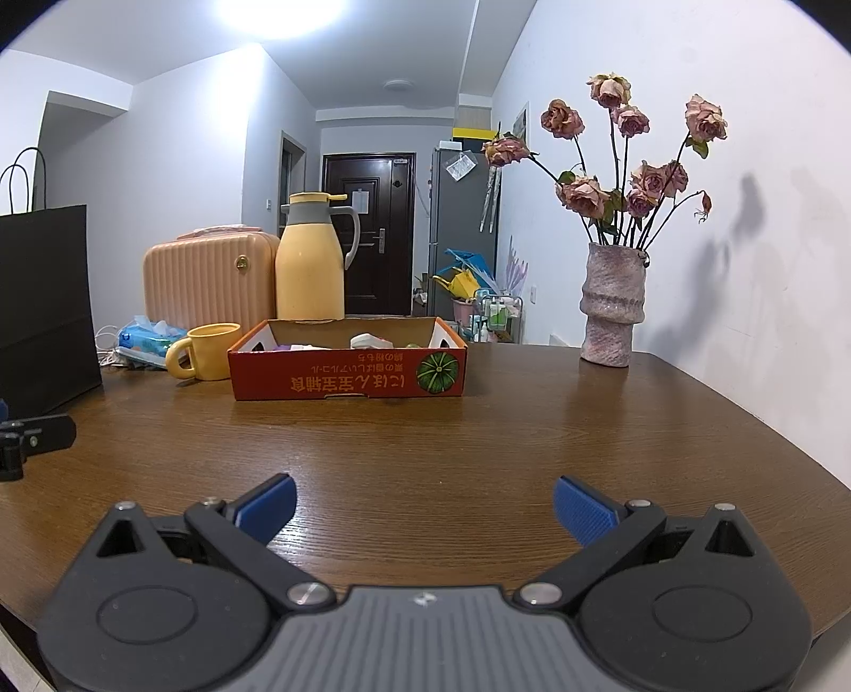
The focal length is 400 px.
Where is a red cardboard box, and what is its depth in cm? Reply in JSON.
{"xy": [435, 368], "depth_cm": 54.2}
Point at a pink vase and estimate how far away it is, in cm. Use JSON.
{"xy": [612, 291], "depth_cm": 68.5}
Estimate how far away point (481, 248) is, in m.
3.17
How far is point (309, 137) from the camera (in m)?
3.87
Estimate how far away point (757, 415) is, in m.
0.51
